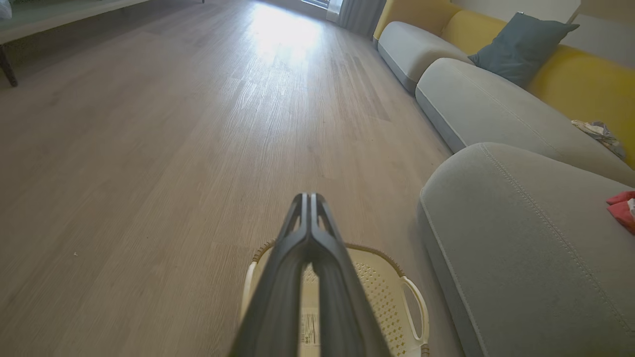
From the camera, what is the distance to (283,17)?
2516mm

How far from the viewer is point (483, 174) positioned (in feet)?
1.78

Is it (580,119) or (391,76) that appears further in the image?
(391,76)

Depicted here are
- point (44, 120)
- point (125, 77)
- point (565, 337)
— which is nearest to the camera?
point (565, 337)

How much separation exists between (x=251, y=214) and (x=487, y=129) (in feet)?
3.39

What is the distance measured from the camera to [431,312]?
0.59 metres

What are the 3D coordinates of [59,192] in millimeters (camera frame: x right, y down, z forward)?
(-597, 48, 542)

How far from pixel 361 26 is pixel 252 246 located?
3336mm

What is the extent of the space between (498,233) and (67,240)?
34.11 inches

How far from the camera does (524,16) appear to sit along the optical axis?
149.8 centimetres

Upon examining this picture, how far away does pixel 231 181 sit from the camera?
70.9 cm

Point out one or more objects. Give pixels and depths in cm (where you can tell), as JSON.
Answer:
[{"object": "crumpled cloth", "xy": [598, 132]}, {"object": "seat", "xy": [521, 238], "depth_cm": 42.9}, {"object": "teal pillow", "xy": [521, 45], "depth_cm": 143.5}]

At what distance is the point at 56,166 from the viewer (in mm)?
583

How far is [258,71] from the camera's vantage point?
1.32 metres

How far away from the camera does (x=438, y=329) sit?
0.56m

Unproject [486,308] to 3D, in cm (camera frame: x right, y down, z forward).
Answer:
(32.3, 26.0, 44.8)

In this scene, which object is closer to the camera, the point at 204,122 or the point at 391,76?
the point at 204,122

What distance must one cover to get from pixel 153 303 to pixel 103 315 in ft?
0.26
